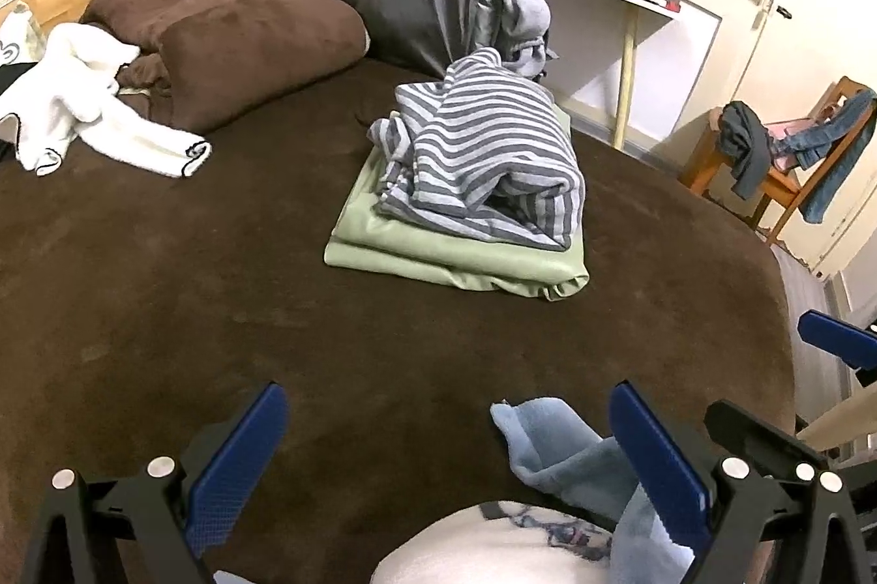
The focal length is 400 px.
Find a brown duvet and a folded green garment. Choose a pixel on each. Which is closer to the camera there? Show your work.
Brown duvet: at (233, 49), depth ~ 50.9 cm
Folded green garment: at (454, 258), depth ~ 40.4 cm
Compare the depths: 40.4 < 50.9
Closer to the camera: folded green garment
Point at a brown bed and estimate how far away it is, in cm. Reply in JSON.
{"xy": [115, 310], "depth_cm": 34.9}
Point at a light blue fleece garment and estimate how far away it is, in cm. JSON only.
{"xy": [572, 460], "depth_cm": 28.8}
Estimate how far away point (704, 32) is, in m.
1.12
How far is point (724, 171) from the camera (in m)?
1.42
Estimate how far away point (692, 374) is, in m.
0.39
